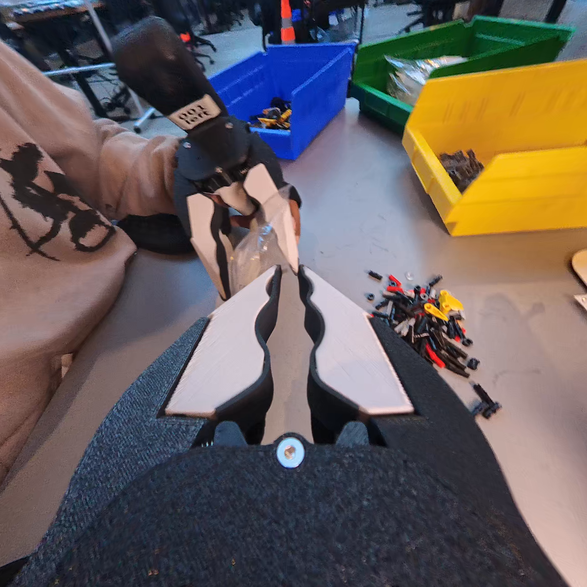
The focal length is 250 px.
**Question:** Point (574, 473) or point (26, 289): which one is nearer the camera?
**Answer:** Point (574, 473).

**Question:** Compute the depth of point (274, 201) in camera coordinates. Report lengths in mm.
**Answer:** 210 mm.

**Question:** Measure point (274, 201) to point (441, 337), straight line. Report lengths in mm.
**Answer:** 190 mm.

